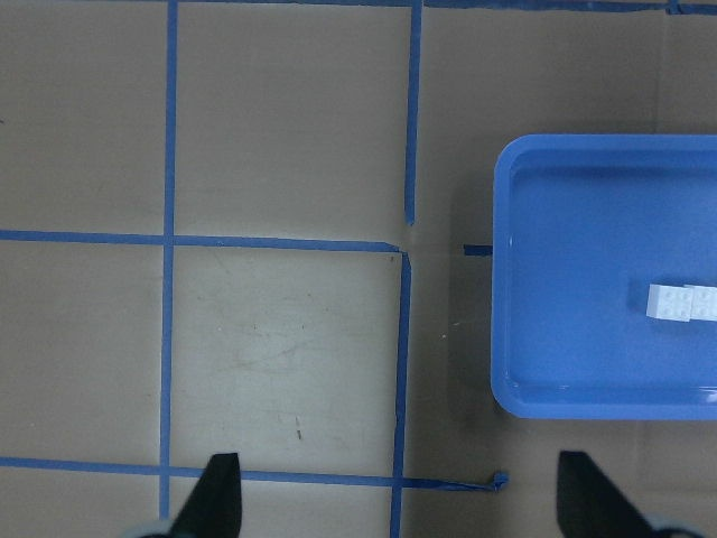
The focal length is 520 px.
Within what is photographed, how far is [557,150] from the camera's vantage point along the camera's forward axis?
0.48 metres

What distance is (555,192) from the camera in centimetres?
51.1

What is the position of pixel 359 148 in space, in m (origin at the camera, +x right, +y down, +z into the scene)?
(-0.002, -0.122, 0.517)

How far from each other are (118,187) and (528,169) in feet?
1.35

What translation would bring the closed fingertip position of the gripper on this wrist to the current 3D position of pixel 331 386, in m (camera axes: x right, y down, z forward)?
(-0.043, 0.060, 0.369)

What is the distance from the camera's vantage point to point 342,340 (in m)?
0.53

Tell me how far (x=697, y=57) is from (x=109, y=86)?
58.0 centimetres

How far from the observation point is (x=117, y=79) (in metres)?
0.52

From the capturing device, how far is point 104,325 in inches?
21.00

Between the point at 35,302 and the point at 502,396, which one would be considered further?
the point at 35,302

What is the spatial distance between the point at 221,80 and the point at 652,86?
0.42 meters

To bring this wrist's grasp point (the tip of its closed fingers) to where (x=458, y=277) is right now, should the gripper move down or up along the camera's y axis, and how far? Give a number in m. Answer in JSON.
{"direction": "up", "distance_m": 0.051}

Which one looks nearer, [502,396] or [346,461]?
[502,396]

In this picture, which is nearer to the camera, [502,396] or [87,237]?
[502,396]

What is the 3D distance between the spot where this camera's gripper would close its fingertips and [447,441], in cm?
39.4

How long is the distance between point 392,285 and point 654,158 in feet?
0.91

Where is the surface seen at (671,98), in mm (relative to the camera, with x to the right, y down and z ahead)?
(302, -169, 504)

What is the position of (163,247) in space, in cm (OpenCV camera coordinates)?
(-20.1, -2.4, 52.8)

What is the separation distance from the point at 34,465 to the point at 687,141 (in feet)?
2.37

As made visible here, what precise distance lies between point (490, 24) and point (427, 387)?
14.33 inches

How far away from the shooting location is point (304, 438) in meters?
0.53

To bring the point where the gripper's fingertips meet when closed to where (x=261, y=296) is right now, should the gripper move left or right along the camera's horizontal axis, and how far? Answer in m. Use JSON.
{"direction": "left", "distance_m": 0.114}

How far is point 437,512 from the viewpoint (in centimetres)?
53.3

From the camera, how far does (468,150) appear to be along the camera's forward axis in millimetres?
513

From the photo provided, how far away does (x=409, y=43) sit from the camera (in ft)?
1.67
